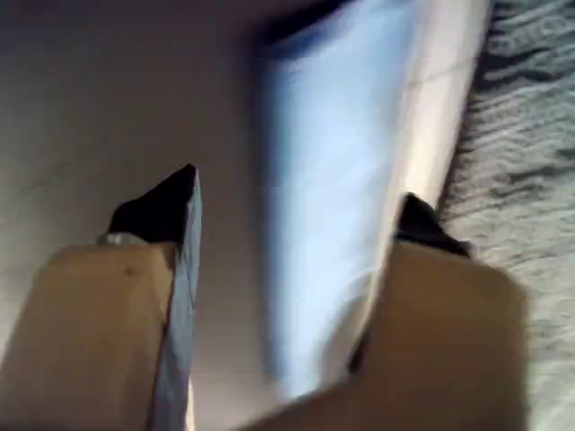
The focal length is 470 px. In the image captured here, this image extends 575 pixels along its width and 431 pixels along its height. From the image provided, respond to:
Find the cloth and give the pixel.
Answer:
(332, 206)

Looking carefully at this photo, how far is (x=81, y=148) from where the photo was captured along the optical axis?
16.5cm

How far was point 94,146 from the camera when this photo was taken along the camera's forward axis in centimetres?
16.8

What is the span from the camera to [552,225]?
43.3cm

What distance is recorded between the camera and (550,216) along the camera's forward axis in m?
0.430
